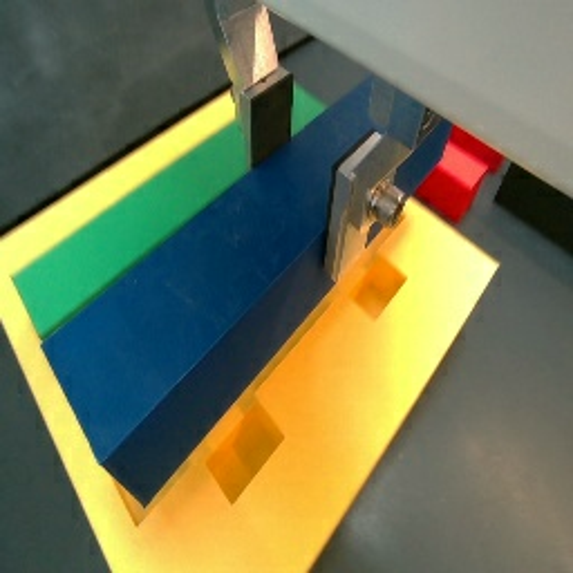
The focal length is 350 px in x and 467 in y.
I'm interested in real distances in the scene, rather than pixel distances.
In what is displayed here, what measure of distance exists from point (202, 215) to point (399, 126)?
2.73 inches

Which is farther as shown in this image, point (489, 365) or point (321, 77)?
point (321, 77)

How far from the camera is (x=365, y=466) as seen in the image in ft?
0.520

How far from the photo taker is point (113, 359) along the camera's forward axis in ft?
0.319

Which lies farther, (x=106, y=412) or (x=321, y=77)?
(x=321, y=77)

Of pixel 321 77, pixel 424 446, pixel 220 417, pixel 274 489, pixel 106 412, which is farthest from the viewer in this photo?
pixel 321 77

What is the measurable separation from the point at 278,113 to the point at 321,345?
0.305ft

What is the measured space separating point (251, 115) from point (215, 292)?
0.169 ft

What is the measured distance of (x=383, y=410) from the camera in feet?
0.562

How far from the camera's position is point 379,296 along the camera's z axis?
0.232m

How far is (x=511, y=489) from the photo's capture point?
0.205 meters

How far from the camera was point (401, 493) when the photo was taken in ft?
0.669

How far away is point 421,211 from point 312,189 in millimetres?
131

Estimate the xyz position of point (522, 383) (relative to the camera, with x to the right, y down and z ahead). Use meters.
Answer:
(0.165, 0.048, 0.235)

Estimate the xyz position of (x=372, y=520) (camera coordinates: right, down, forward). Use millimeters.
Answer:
(53, 99, 198)

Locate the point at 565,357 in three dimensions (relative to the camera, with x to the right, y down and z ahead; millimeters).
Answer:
(202, 36, 245)

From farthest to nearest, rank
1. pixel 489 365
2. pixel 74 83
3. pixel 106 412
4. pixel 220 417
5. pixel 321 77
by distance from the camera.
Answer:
pixel 321 77 > pixel 74 83 > pixel 489 365 > pixel 220 417 > pixel 106 412

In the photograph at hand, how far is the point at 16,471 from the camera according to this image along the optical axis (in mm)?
210

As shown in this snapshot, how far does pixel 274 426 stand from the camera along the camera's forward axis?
0.172 meters

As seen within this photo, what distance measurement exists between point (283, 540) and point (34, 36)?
1.176ft

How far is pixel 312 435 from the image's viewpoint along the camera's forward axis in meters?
0.165

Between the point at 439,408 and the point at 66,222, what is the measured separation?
26.2 cm

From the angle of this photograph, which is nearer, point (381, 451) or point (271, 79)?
point (271, 79)
